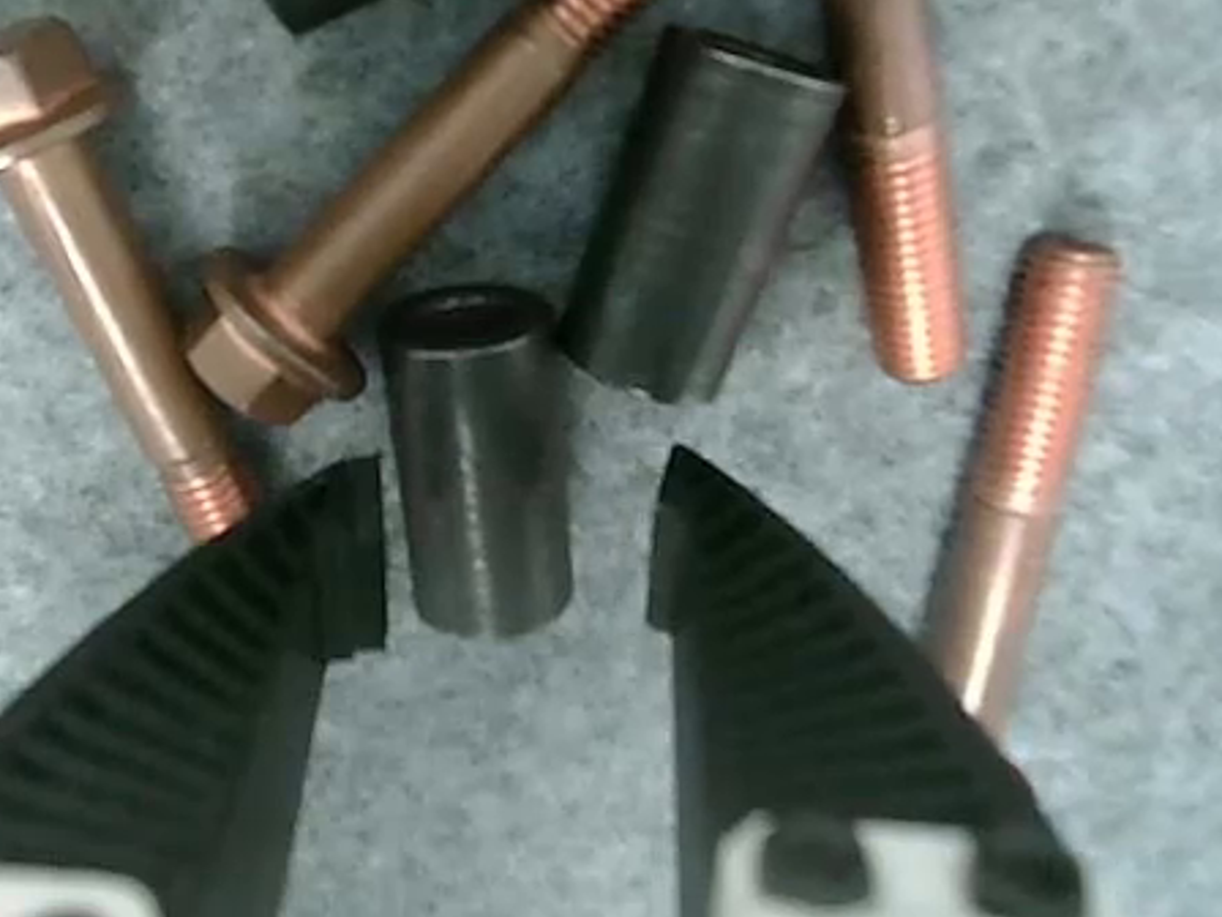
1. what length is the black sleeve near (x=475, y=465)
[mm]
close to 38 millimeters
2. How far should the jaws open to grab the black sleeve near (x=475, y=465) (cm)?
I'd say 1.9 centimeters.
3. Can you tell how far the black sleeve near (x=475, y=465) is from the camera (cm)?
The depth is 12.4 centimeters.
